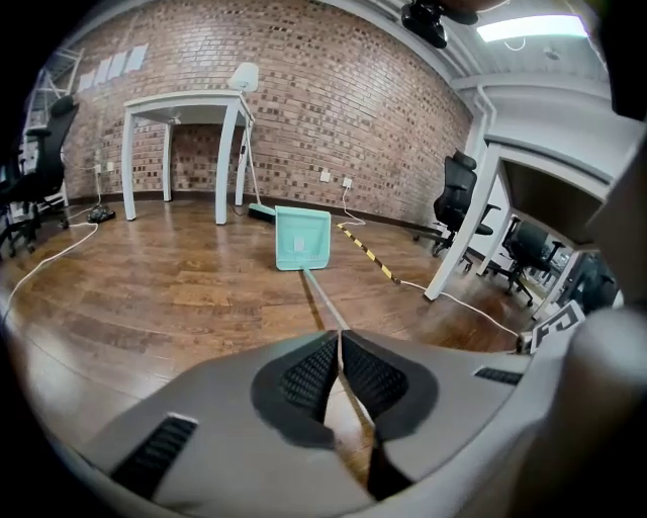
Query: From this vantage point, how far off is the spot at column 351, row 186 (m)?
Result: 1.521
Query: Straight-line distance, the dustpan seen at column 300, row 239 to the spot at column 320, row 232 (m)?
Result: 0.095
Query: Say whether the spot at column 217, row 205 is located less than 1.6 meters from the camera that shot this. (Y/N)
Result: Y
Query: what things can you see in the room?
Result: white tables, black office chairs, a teal dustpan, a broom, cables, a brick wall
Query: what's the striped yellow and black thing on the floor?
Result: it looks like a strip of hazard tape or a cable cover running along the floor.
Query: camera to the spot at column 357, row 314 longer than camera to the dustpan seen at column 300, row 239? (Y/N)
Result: N
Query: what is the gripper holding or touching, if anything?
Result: the long handle of the dustpan
